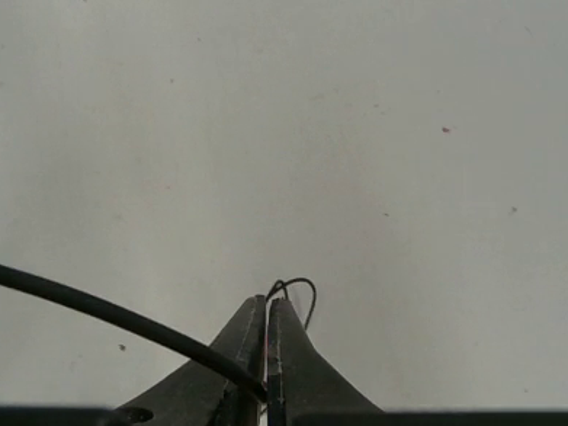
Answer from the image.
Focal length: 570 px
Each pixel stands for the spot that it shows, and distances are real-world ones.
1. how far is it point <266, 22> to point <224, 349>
Approximately 45.1 centimeters.
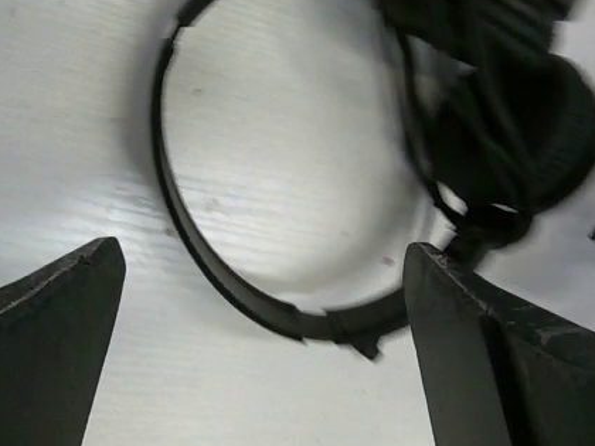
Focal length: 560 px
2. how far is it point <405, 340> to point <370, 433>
Approximately 5.7 centimeters.
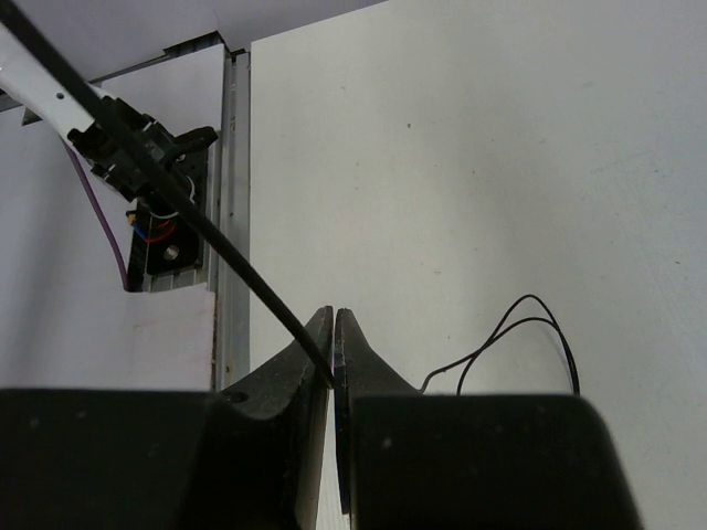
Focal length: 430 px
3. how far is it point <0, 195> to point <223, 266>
Approximately 43.7 centimeters.
